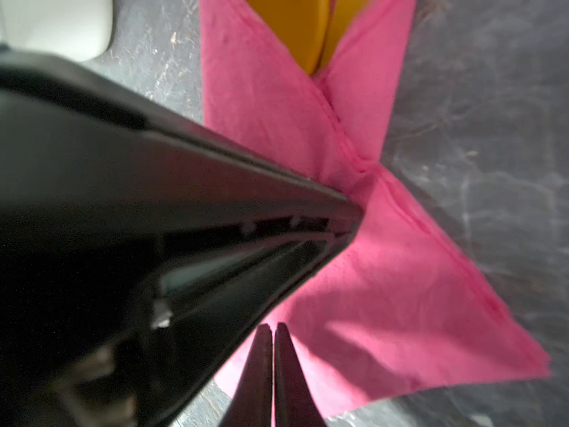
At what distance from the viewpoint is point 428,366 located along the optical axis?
74 mm

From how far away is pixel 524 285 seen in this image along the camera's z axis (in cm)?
5.8

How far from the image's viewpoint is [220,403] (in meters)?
0.182

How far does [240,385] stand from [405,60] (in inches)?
3.63

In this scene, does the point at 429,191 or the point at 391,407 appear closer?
the point at 429,191

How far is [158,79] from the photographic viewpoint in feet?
0.489

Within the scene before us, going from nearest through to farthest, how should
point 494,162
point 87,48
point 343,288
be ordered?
point 494,162 → point 343,288 → point 87,48

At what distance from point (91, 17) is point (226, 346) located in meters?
0.217

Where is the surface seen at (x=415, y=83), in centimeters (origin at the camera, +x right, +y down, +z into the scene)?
(3.4, -3.2, 6.3)

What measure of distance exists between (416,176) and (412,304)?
0.035 meters

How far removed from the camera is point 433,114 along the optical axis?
6.2cm

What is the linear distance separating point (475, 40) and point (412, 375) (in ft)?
0.283

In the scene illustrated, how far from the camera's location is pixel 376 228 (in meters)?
0.074

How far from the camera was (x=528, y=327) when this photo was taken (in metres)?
0.059

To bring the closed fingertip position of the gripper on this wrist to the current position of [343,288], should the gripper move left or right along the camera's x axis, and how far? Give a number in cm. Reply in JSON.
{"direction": "right", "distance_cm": 2.6}

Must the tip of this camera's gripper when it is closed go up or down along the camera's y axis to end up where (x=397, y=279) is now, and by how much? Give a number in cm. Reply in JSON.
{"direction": "up", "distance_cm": 2.9}

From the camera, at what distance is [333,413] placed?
0.103 meters

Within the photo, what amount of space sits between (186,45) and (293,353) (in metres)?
0.144

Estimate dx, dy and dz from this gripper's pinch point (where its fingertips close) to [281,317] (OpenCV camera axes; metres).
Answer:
(0.004, -0.004, 0.011)

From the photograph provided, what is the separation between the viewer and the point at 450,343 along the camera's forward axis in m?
0.069

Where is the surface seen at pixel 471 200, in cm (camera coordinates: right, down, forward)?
(4.6, -0.3, 6.1)

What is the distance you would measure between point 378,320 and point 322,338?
0.084ft

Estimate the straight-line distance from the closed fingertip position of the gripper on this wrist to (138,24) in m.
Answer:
0.197

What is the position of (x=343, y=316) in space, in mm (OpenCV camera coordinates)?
(21, 35, 89)

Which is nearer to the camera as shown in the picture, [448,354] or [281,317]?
[448,354]

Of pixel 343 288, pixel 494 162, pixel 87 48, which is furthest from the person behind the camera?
pixel 87 48
